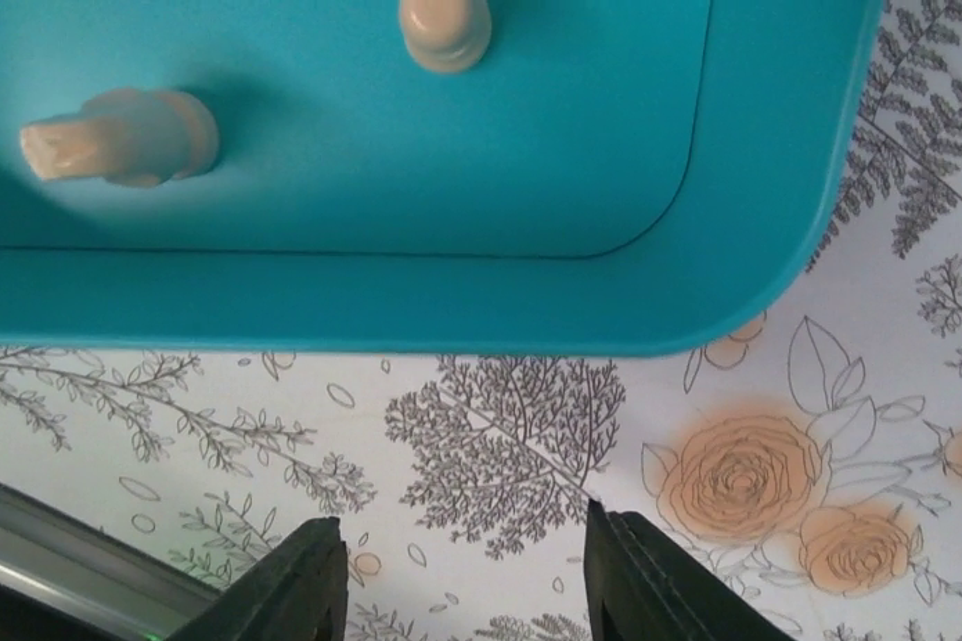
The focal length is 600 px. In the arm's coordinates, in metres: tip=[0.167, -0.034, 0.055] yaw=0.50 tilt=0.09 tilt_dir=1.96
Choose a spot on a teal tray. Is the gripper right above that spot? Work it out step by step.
Teal tray: at (566, 201)
Going straight down, the gripper lands at: (476, 404)
Gap right in the image ≈ 0.019 m
Gap up in the image ≈ 0.048 m
Image right, in the arm's axes = (cos(yaw), sin(yaw)) = (cos(0.50), sin(0.50)) = (0.878, 0.479)
Image up, in the arm's axes = (-sin(yaw), cos(yaw)) = (-0.479, 0.878)
Move = gap right · image right + gap up · image up = 0.019 · (0.878, 0.479) + 0.048 · (-0.479, 0.878) = (-0.006, 0.051) m
Goal = tip + move = (0.167, -0.034) + (-0.006, 0.051) = (0.161, 0.017) m
Distance to move = √((-0.006)² + 0.051²) = 0.051 m
Lined up (within 0.02 m)? 0.051 ≥ 0.02, so no
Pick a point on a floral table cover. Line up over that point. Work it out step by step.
Floral table cover: at (827, 446)
Going straight down, the gripper lands at: (476, 404)
Gap right in the image ≈ 0.085 m
Gap up in the image ≈ -0.013 m
Image right, in the arm's axes = (cos(yaw), sin(yaw)) = (cos(0.50), sin(0.50)) = (0.878, 0.479)
Image up, in the arm's axes = (-sin(yaw), cos(yaw)) = (-0.479, 0.878)
Move = gap right · image right + gap up · image up = 0.085 · (0.878, 0.479) + (-0.013) · (-0.479, 0.878) = (0.081, 0.029) m
Goal = tip + move = (0.167, -0.034) + (0.081, 0.029) = (0.248, -0.005) m
Distance to move = √(0.081² + 0.029²) = 0.086 m
Lined up to begin with (within 0.02 m)? 0.086 ≥ 0.02, so no
